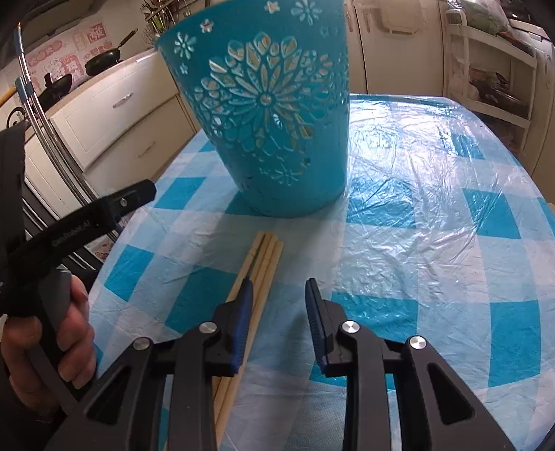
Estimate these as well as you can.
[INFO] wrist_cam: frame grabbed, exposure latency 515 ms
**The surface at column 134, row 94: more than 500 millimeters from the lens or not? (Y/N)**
Y

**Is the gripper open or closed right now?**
open

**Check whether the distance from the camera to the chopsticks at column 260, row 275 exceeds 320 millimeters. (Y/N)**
N

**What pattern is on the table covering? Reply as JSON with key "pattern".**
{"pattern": "checked"}

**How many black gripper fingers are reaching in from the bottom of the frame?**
There are two black gripper fingers.

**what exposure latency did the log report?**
515 ms

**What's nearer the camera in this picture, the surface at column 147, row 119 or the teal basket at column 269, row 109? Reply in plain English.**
The teal basket at column 269, row 109.

